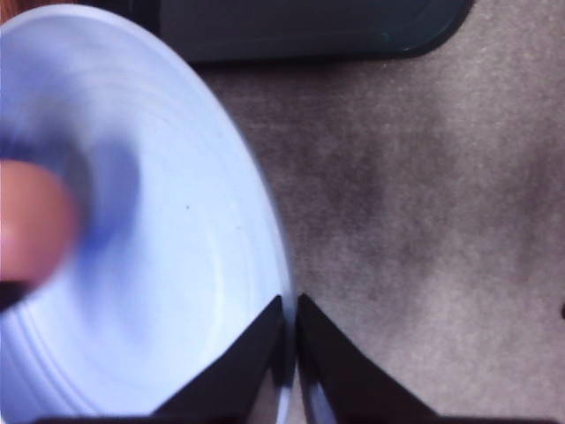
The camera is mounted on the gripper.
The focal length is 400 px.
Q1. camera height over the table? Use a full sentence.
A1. The camera is 6.7 inches above the table.

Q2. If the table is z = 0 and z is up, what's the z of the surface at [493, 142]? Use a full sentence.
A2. Relative to the table, the height of the surface at [493, 142] is 0.0 inches.

